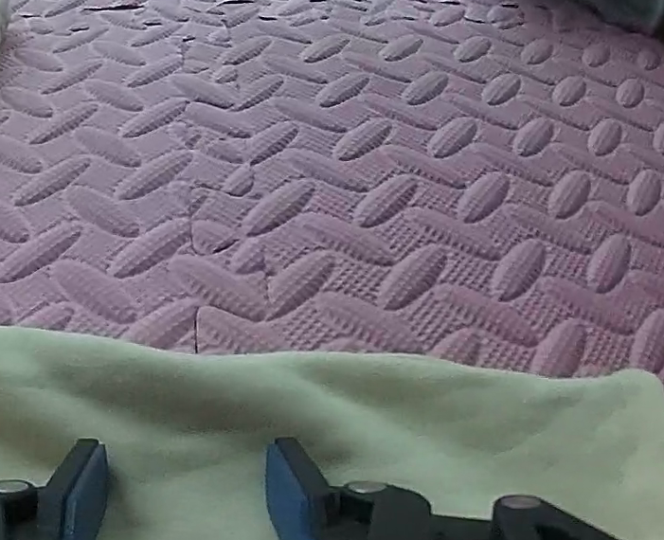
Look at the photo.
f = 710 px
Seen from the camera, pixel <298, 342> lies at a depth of 8.0 in.
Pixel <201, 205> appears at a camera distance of 9.5 in.
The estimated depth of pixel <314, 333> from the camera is 8.1 in.
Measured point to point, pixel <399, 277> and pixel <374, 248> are 0.6 in apart.
